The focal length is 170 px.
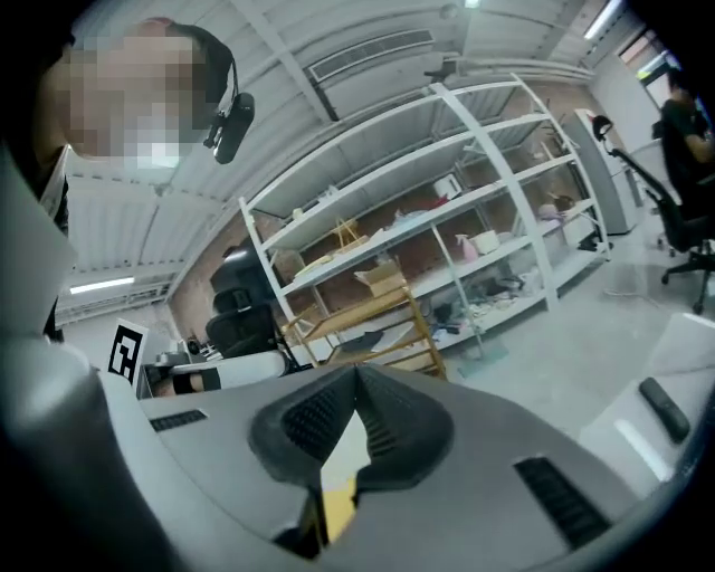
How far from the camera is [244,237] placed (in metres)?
2.045

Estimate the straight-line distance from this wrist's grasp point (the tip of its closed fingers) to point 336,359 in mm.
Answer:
982

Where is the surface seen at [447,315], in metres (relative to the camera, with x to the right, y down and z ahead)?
(0.758, 0.305, 1.339)

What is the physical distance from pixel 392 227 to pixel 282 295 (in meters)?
1.000

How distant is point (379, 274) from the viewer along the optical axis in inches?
41.90

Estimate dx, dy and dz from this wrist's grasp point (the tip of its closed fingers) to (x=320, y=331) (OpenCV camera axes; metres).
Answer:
(-0.221, 0.242, 0.829)

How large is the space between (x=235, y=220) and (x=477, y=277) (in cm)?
317.7

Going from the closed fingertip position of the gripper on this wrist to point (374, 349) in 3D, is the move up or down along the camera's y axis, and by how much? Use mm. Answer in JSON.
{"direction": "down", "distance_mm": 325}

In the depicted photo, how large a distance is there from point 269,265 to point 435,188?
152.6 centimetres

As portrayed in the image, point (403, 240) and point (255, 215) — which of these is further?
point (255, 215)

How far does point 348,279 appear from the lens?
5.956 ft

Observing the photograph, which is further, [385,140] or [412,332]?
[385,140]

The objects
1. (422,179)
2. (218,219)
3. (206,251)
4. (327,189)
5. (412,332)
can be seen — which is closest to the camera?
(412,332)

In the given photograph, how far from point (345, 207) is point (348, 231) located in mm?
226

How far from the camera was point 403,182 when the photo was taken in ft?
4.391

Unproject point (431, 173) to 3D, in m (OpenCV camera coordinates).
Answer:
(0.682, -1.009, 1.363)

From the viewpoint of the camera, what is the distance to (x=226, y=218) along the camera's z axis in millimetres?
1993

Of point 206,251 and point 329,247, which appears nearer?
point 329,247

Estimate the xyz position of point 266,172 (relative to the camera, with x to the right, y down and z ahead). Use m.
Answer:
(-1.149, -1.330, 1.711)

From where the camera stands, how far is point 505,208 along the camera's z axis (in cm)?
132.8

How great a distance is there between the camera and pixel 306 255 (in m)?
1.860

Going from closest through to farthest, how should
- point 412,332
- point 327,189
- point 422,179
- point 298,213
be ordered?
point 412,332 → point 298,213 → point 422,179 → point 327,189

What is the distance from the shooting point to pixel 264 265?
1285mm

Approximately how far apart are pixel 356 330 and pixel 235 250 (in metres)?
1.593

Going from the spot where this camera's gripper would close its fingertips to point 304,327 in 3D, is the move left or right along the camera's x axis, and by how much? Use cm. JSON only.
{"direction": "left", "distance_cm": 48.7}

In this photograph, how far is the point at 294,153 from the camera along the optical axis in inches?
64.46

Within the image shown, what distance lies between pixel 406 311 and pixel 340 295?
2.398ft
